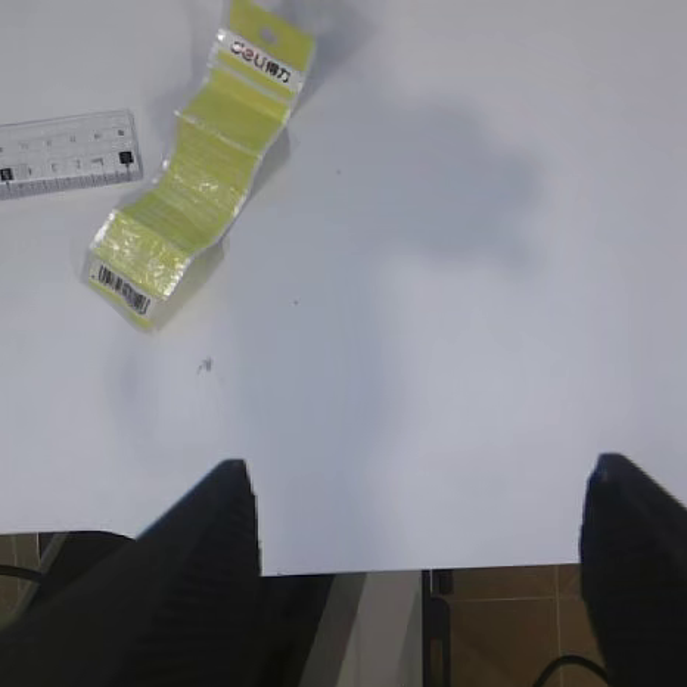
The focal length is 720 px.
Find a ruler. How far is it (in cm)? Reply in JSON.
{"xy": [14, 161], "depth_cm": 31.4}
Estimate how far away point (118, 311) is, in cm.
32.1
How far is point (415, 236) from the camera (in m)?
0.314
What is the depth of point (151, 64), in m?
0.311
